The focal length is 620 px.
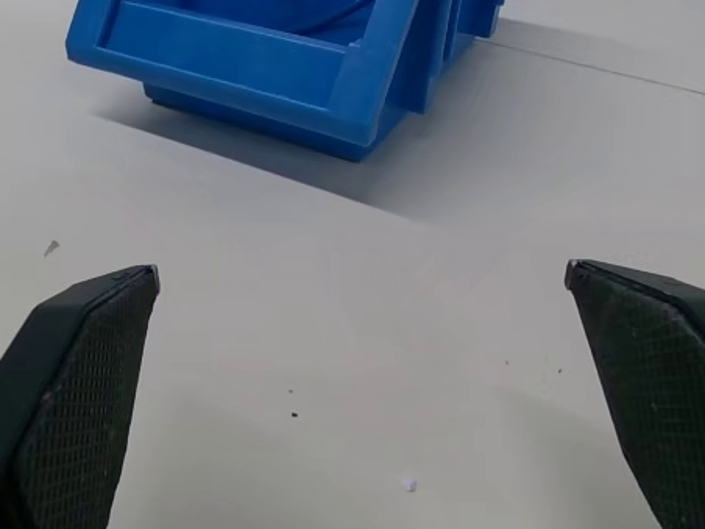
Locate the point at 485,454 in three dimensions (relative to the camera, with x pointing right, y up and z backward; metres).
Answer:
(0.028, -0.040, -0.134)

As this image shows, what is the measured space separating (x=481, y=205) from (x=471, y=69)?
0.359 feet

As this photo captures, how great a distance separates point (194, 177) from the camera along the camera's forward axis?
211 millimetres

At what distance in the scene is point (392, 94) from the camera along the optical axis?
21.9 centimetres

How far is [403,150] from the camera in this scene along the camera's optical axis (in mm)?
230

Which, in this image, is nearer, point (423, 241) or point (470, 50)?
point (423, 241)

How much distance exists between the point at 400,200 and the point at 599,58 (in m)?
0.17

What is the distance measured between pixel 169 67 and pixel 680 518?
185 mm

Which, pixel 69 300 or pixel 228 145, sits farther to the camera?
pixel 228 145

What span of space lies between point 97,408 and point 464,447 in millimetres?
86

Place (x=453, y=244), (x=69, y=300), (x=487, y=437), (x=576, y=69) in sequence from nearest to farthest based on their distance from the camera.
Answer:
(x=69, y=300) → (x=487, y=437) → (x=453, y=244) → (x=576, y=69)

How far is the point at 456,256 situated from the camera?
7.36 inches

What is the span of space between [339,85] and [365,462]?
4.38 inches

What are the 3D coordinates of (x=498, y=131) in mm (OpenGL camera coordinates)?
(57, 52, -244)

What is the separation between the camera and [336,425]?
13.7 cm

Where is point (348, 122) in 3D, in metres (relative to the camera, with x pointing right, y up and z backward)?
(-0.001, 0.043, -0.185)

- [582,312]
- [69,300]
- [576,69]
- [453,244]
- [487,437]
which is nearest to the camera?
[69,300]

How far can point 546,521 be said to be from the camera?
4.80 inches

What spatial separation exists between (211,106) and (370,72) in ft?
0.24

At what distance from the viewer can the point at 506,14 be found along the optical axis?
1.123 ft

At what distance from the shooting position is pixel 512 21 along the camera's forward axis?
337mm

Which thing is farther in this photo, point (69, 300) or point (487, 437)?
point (487, 437)

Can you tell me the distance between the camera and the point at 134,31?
0.665 feet
